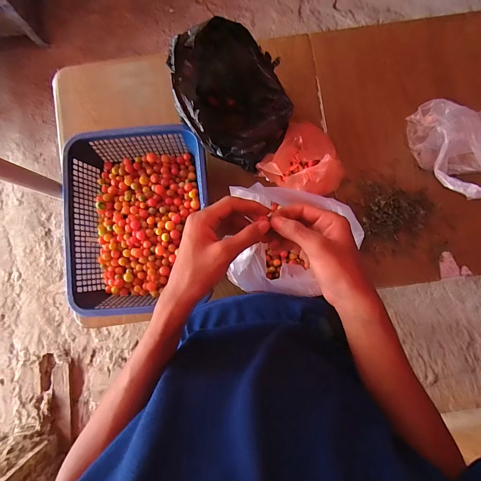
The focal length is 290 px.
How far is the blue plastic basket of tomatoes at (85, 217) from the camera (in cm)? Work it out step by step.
Edges: (134, 127), (134, 314)
True span ≈ 38.2 cm
Span in pixels = 314 − 127 = 187 px
Distance from the camera = focal length × true span / span in pixels = 290 × 38.2 / 187 = 59.2 cm
